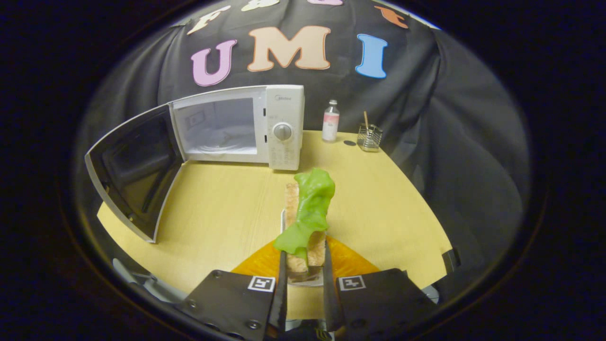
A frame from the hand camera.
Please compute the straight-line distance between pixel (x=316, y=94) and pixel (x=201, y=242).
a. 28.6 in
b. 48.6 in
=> a. 28.6 in
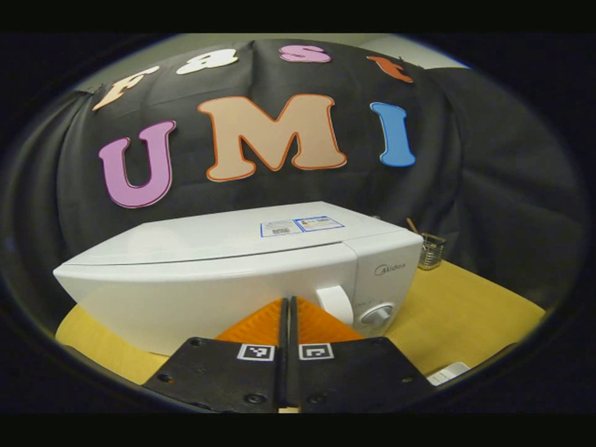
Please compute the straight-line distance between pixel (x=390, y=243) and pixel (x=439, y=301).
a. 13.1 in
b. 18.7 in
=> a. 13.1 in
